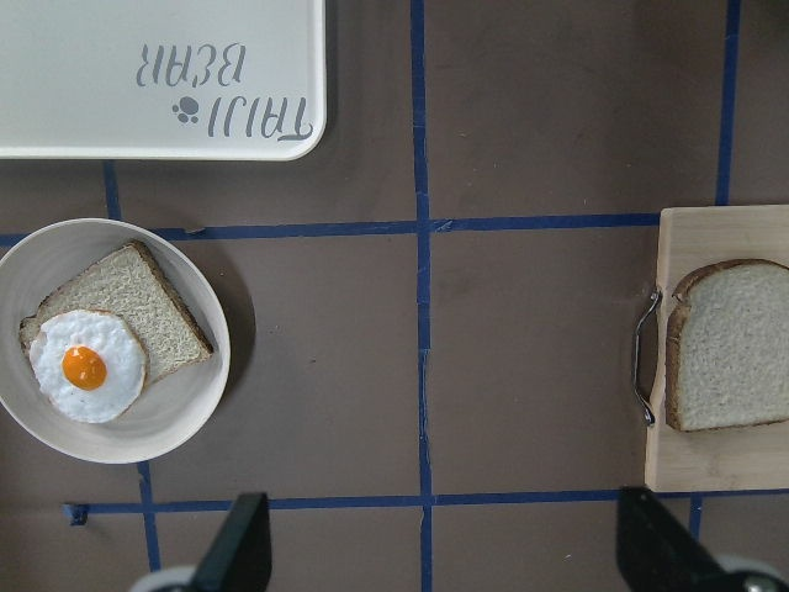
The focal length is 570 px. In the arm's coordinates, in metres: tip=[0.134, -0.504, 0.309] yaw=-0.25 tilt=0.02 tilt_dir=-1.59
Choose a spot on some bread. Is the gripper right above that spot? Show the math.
Bread: pixel (727, 336)
Spot straight below the gripper: (411, 318)
Offset right in the picture ~ 0.247 m
Offset up in the picture ~ -0.016 m
Picture right, in the arm's axes = (cos(yaw), sin(yaw)) = (cos(-0.25), sin(-0.25)) = (0.969, -0.247)
Picture up, in the arm's axes = (-sin(yaw), cos(yaw)) = (0.247, 0.969)
Move = offset right * picture right + offset up * picture up = 0.247 * (0.969, -0.247) + (-0.016) * (0.247, 0.969) = (0.235, -0.077) m
New position = tip + move = (0.134, -0.504) + (0.235, -0.077) = (0.369, -0.581) m
Length of the move = sqrt(0.235**2 + (-0.077)**2) = 0.247 m
Lined up (within 0.02 m)? 0.247 >= 0.02, so no
